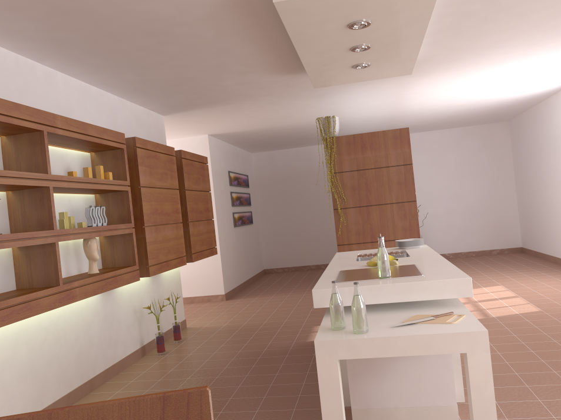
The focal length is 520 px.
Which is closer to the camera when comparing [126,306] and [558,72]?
[126,306]

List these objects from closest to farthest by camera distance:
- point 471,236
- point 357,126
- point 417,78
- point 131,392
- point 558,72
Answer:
point 131,392, point 417,78, point 558,72, point 357,126, point 471,236

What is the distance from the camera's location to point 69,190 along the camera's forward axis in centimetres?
357

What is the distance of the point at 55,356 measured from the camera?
3631mm

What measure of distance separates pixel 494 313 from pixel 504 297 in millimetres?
854

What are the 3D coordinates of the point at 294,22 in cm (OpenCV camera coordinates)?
(9, -113, 315)

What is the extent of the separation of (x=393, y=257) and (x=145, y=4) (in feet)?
7.32

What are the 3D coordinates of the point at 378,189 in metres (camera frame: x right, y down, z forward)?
(1.07, -0.23, 5.70)

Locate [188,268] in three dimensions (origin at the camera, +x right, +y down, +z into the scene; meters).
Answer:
(-1.38, 0.89, 7.88)

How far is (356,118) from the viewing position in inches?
305

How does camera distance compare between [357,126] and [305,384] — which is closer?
[305,384]

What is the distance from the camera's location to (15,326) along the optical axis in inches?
128

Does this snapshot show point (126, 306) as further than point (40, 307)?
Yes

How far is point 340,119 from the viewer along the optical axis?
766cm

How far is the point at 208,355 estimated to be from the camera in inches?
188

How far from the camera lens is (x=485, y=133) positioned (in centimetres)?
999

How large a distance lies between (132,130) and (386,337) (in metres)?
3.81

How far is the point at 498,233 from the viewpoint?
9.97 m

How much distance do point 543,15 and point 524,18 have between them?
126mm

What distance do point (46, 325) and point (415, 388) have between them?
96.9 inches

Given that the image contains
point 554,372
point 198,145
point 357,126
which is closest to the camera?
point 554,372

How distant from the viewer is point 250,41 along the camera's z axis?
12.6ft

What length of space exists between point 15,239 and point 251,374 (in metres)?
2.06
